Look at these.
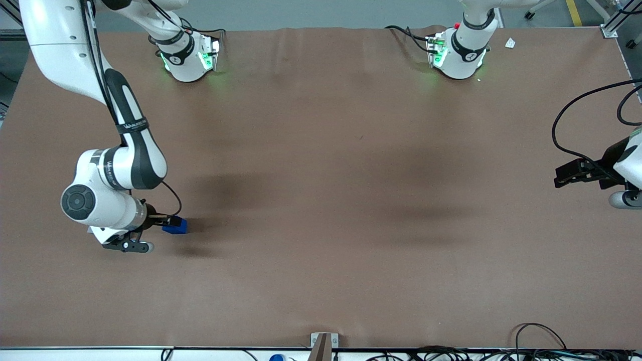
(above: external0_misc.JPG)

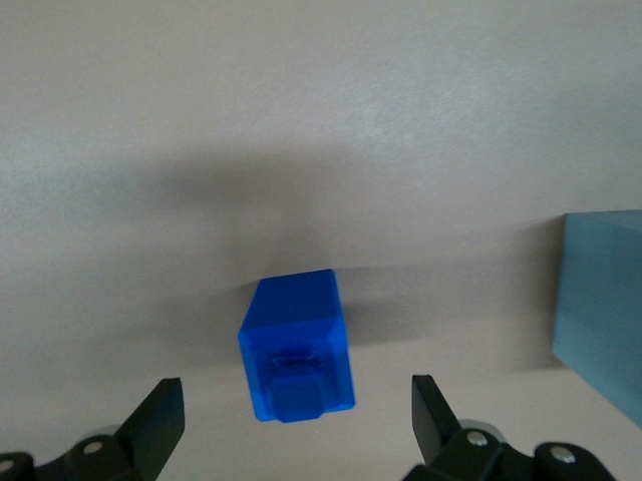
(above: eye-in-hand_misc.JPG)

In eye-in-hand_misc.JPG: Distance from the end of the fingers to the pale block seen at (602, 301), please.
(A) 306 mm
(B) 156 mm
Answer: B
